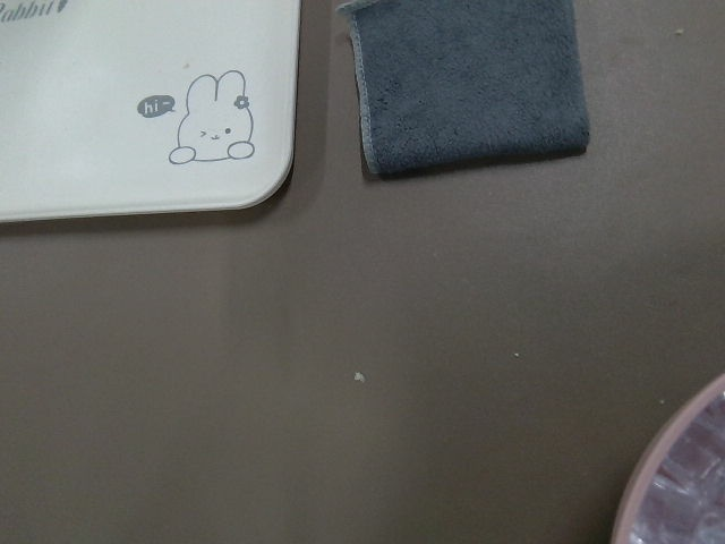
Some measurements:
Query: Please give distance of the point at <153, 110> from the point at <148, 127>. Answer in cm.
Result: Straight line: 1.3 centimetres.
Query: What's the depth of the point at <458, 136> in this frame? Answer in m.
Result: 0.290 metres, roughly.
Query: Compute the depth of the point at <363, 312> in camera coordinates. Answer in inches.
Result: 11.7 inches.
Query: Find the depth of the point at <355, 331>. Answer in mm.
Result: About 296 millimetres.
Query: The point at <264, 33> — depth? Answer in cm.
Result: It's roughly 35.0 centimetres from the lens.
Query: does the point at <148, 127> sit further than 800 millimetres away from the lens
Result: Nope.
